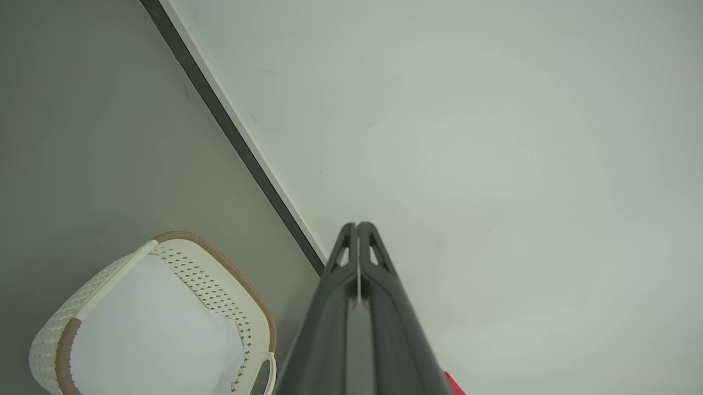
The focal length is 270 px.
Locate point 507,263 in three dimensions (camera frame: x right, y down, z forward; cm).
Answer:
(49.3, 17.3, 83.5)

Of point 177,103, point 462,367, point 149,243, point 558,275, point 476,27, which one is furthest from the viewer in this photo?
point 462,367

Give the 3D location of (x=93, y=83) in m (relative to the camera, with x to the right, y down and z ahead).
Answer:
(-0.458, -0.223, 0.450)

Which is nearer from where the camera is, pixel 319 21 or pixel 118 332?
pixel 118 332

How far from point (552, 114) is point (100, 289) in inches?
32.67

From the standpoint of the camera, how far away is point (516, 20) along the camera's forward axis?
1.646 ft

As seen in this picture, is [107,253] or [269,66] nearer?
[107,253]

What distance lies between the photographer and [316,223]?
861 mm

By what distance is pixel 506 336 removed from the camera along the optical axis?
1037 mm

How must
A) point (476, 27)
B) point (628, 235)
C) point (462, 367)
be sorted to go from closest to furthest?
point (476, 27) < point (628, 235) < point (462, 367)

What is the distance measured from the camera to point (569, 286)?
84.3 centimetres

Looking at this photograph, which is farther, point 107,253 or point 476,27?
point 476,27

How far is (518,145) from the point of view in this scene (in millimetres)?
634

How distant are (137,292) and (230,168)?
400 mm

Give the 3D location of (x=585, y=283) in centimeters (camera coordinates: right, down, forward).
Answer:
(74.9, 24.1, 82.8)

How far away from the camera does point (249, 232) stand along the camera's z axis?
2.390ft

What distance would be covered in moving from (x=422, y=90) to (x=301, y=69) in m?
0.280

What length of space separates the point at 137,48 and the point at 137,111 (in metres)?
0.151

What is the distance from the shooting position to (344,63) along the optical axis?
591 mm

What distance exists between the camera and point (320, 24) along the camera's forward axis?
1.820 ft

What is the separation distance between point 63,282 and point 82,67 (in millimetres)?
368

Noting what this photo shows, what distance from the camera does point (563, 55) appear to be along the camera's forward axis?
1.706 feet

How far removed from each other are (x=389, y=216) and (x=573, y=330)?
849mm
